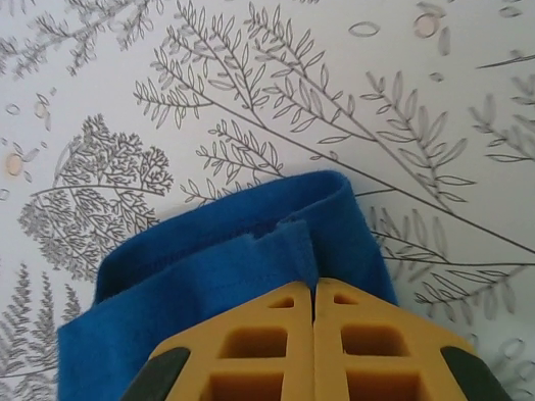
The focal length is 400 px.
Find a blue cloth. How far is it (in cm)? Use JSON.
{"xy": [300, 222], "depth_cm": 9.9}
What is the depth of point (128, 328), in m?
0.109
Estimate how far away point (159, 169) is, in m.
0.134
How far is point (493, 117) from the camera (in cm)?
9.8
